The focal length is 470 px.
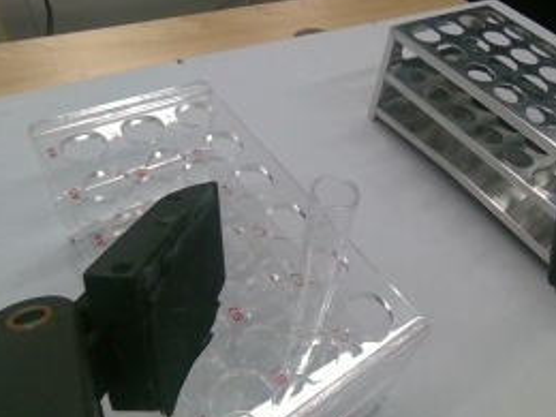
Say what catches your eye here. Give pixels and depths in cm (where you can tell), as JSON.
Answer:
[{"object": "clear rack", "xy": [257, 253]}, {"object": "uncapped tube", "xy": [319, 259], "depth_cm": 15.7}]

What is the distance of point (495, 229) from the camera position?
0.278 m

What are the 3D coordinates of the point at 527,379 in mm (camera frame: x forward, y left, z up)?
(213, -122, -84)

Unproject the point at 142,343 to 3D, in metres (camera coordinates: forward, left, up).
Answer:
(0.068, 0.019, -0.019)

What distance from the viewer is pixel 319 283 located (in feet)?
0.522

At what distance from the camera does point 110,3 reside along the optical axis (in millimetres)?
1839

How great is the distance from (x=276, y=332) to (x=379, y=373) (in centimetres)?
3.7

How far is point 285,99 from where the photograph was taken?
35.0 centimetres

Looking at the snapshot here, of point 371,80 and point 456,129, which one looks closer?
point 456,129

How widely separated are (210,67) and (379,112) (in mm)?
137

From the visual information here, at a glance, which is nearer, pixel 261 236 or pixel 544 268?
pixel 261 236

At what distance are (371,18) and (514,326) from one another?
1.258 feet

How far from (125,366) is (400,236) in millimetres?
220

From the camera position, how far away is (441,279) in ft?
0.819

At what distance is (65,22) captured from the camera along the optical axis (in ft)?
5.610

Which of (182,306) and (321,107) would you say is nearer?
(182,306)

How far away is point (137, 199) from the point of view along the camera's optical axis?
0.593 feet

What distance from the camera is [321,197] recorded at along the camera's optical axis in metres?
0.147
